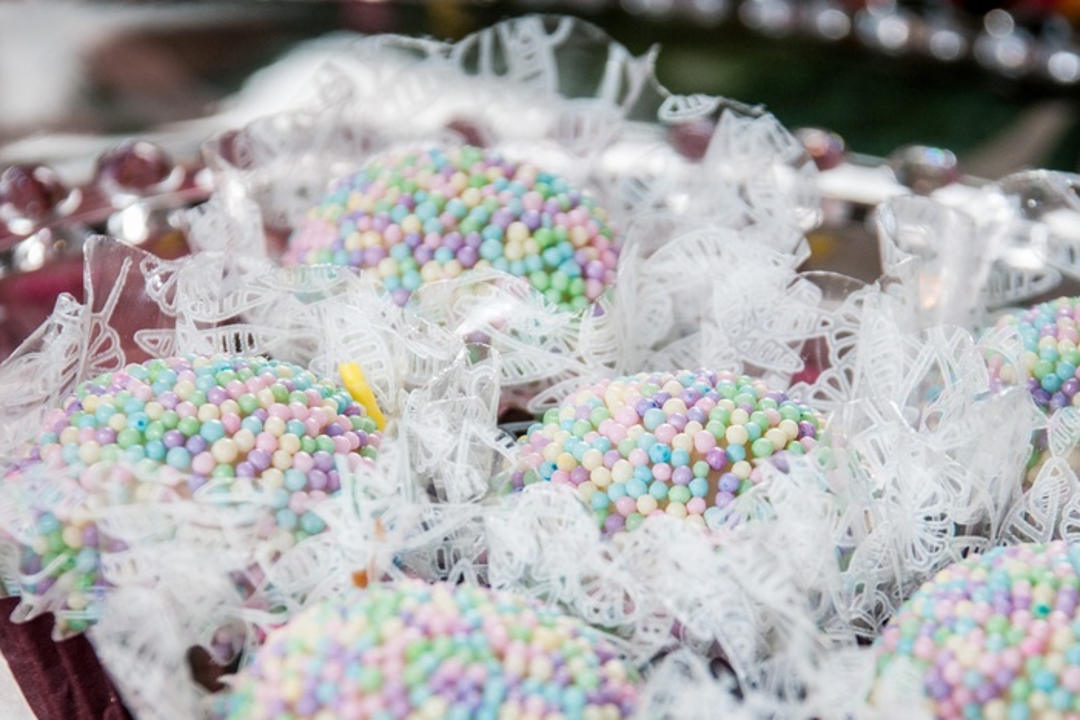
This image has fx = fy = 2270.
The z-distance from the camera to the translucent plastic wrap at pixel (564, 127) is 25 cm.
